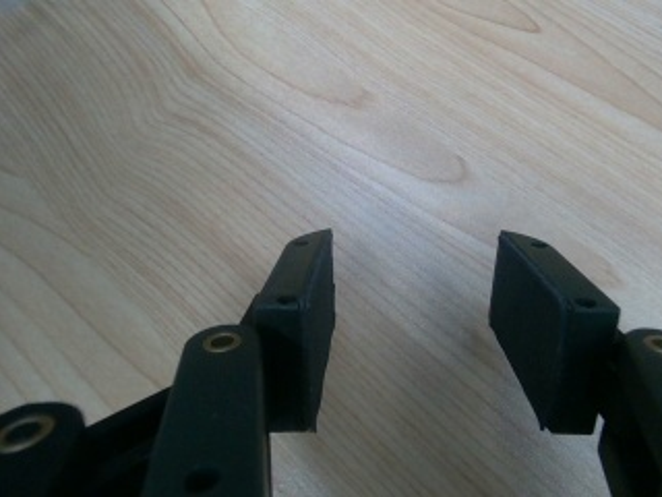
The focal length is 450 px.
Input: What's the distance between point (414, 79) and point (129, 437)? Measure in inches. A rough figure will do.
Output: 5 in
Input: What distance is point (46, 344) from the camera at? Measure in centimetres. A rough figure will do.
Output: 13 cm
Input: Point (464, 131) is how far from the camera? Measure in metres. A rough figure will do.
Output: 0.14 m
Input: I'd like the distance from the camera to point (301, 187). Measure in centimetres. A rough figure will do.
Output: 14 cm
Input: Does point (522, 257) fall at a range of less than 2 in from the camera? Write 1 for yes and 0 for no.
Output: 0
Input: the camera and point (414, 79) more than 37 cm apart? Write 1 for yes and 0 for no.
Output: 0
